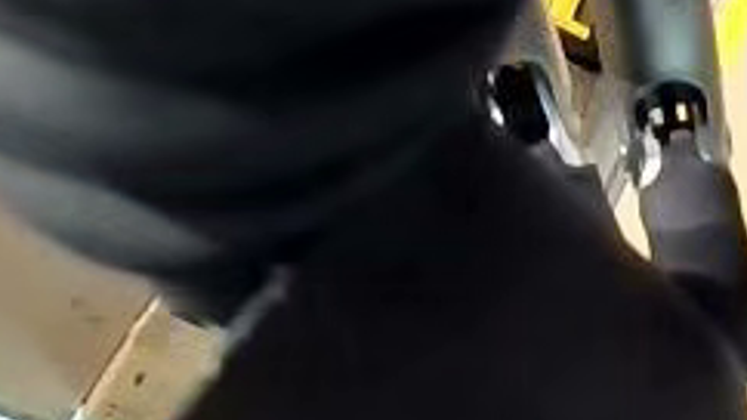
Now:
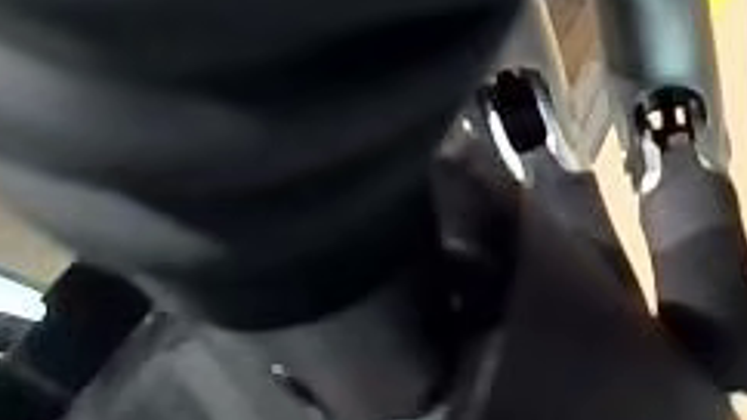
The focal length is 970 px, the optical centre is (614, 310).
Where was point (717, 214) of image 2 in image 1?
on the gripper
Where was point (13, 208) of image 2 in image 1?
on the gripper
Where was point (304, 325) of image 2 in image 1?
on the gripper
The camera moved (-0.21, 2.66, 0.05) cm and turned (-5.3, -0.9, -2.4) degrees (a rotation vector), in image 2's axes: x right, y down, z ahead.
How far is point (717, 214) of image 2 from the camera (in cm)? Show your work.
In image 1: it moves with the camera, so can't triangulate
Estimated depth ~ 12.0 cm
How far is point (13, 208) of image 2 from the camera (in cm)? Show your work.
In image 1: it moves with the camera, so can't triangulate
Estimated depth ~ 6.5 cm
